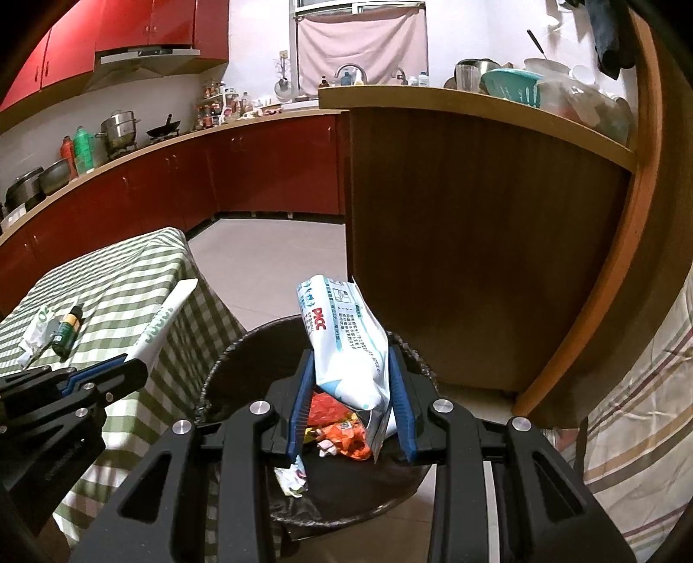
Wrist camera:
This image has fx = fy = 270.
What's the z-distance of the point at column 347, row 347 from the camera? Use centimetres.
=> 11.4 cm
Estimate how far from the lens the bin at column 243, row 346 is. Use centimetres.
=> 25.9 cm
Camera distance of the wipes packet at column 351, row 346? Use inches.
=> 4.5 in
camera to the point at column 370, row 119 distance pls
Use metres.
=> 0.355 m
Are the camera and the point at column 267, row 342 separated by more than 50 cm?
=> nope
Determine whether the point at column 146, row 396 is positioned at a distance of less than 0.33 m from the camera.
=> yep
